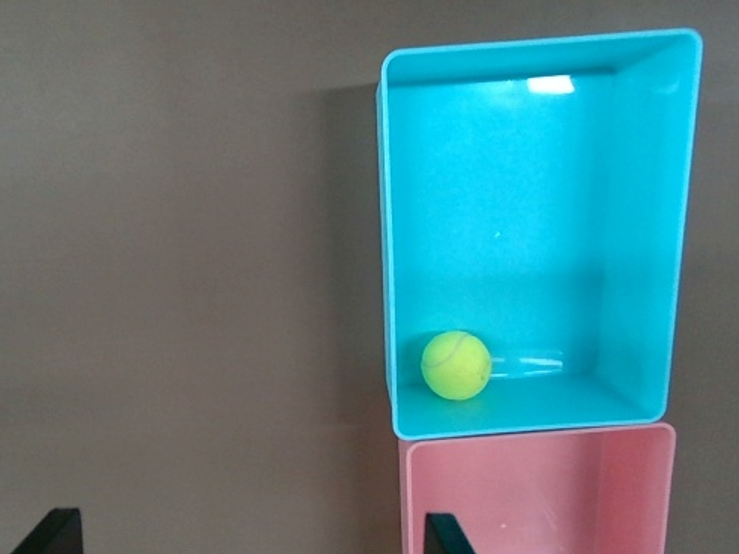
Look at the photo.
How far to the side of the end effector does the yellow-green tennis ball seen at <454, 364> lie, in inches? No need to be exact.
right 6in
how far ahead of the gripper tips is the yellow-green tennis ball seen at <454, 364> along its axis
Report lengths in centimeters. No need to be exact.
39cm
